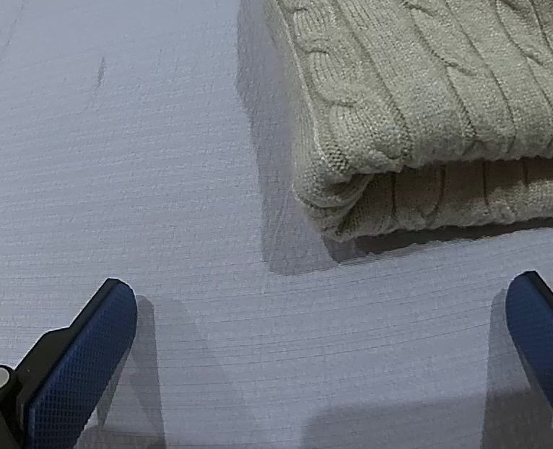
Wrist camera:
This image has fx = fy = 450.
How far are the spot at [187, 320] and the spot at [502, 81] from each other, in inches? 4.0
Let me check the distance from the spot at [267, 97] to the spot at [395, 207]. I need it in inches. 2.7
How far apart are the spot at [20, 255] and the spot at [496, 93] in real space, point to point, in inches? 5.9
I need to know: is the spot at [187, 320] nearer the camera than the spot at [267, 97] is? yes
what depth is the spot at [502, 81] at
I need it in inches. 3.6
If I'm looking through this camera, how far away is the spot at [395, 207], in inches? 4.3
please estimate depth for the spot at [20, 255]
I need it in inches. 5.2
